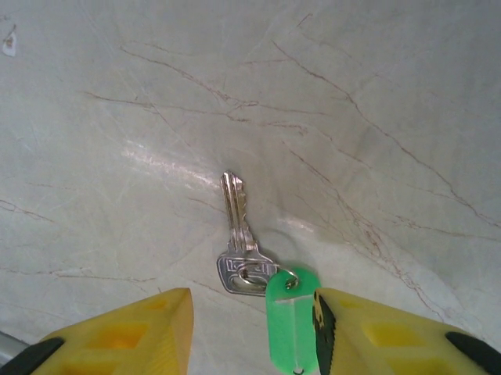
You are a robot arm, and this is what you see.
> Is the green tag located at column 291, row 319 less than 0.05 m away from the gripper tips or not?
Yes.
